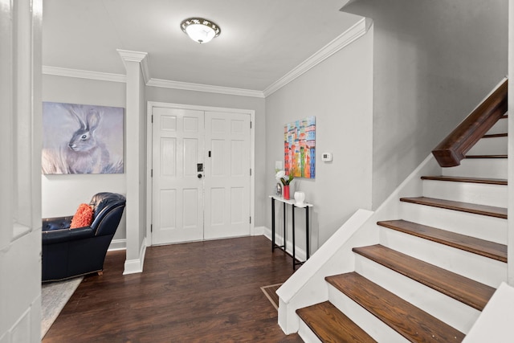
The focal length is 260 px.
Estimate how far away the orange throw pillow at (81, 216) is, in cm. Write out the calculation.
Edges: (81, 203), (81, 227)
True size ≈ 26.5 cm
Apparent size = 227 - 203 = 24 px
Distance from the camera = focal length × true size / apparent size = 260 × 26.5 / 24 = 287.1 cm
